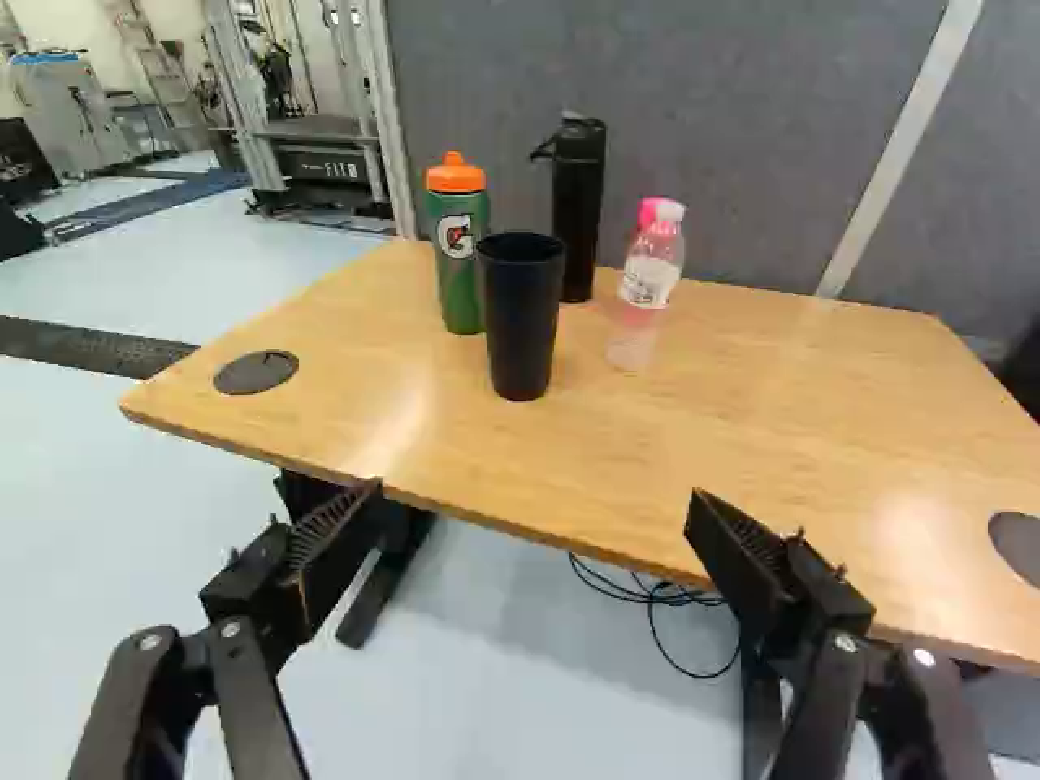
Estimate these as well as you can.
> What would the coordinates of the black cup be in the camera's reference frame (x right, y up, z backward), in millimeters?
(-15, 124, -339)
